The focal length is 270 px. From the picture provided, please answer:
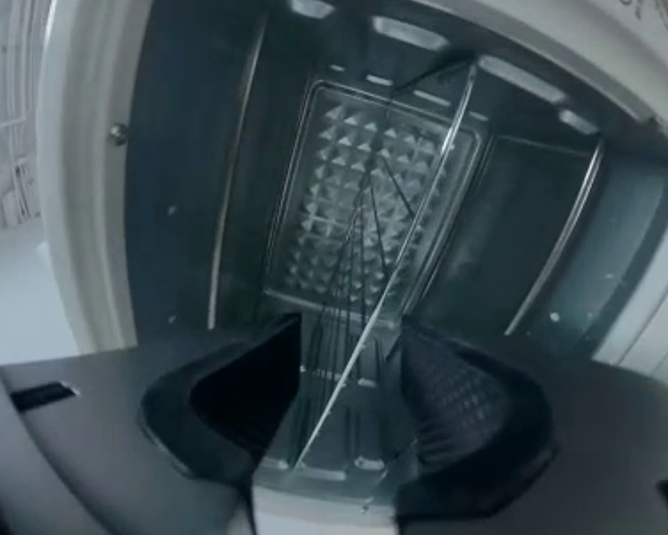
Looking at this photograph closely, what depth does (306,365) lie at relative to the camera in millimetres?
326

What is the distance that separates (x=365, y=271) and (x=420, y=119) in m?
0.20

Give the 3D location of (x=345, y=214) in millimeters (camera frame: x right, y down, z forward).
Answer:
(14, -64, 323)

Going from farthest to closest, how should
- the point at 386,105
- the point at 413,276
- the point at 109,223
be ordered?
the point at 413,276
the point at 386,105
the point at 109,223

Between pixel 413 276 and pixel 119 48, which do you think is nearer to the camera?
pixel 119 48

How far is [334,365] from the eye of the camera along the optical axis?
32.8 centimetres

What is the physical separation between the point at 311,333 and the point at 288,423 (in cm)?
12.4

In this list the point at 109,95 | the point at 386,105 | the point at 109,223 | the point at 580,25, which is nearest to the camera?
the point at 580,25

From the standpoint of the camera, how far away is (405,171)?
286 mm

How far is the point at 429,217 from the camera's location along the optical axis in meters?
0.31

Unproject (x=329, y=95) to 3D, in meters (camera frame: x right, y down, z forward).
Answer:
(-0.007, -0.183, 0.247)

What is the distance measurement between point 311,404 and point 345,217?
213mm

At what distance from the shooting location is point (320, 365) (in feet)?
1.09

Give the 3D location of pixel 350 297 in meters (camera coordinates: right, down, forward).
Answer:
(0.024, 0.043, 0.389)

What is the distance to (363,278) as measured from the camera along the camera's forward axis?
369 millimetres

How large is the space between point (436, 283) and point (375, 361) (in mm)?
126

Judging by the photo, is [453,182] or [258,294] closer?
[453,182]

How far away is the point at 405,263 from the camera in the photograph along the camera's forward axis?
349 mm

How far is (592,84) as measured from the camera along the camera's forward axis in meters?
0.05

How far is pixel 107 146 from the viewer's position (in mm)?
62

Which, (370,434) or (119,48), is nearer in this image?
(119,48)

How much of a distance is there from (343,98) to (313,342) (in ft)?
0.97

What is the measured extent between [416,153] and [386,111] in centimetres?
6.0
